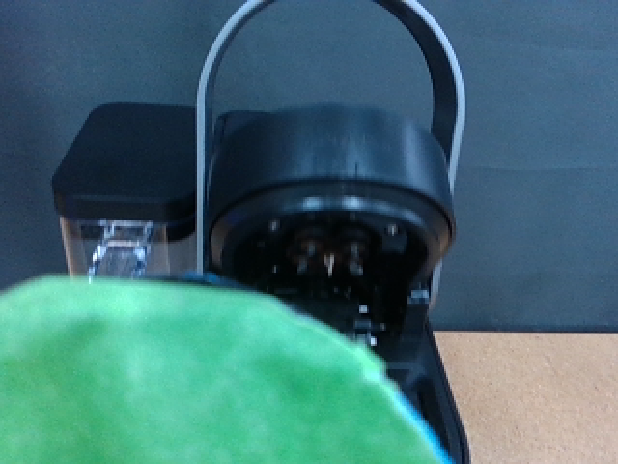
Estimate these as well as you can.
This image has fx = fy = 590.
Question: Give the depth of the spot at pixel x=255, y=37 relative to the camera. In centimeters, please. A rough figure will do.
Answer: 52 cm

Question: Can you estimate how far the spot at pixel x=203, y=256 is from the spot at pixel x=545, y=219? In centimeters, please. A rough figure will do.
Answer: 50 cm

Question: distance from camera to the spot at pixel x=203, y=256? In centimeters, please. A rough figure will do.
Answer: 28 cm

Question: Which is further into the scene, the spot at pixel x=439, y=312 or the spot at pixel x=153, y=74?
Answer: the spot at pixel x=439, y=312

Question: Give me the range from the camera to the spot at pixel x=545, y=219. In centimeters, please. A rough figure will do.
Answer: 66 cm

